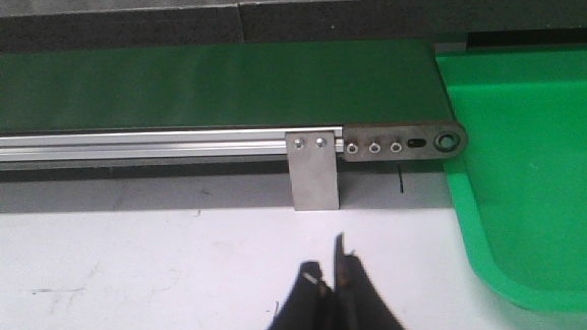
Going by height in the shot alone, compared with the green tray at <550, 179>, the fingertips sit lower.
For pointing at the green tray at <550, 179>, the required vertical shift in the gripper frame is down.
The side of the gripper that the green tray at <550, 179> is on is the right.
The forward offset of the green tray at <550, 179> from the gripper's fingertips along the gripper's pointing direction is 253mm.
